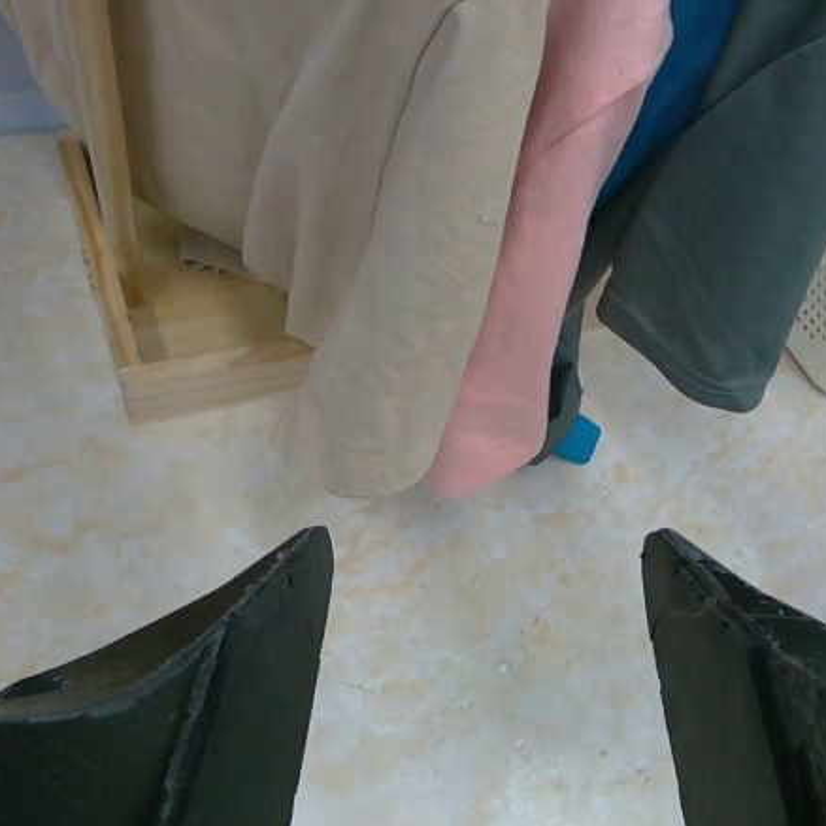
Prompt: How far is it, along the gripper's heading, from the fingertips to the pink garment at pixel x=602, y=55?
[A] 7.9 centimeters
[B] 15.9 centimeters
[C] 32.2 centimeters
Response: B

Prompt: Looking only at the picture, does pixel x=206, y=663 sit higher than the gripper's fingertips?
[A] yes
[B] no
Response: B

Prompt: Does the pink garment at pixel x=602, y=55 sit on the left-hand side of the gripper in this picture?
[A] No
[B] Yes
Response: A

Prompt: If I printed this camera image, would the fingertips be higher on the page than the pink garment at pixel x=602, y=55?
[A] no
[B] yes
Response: A

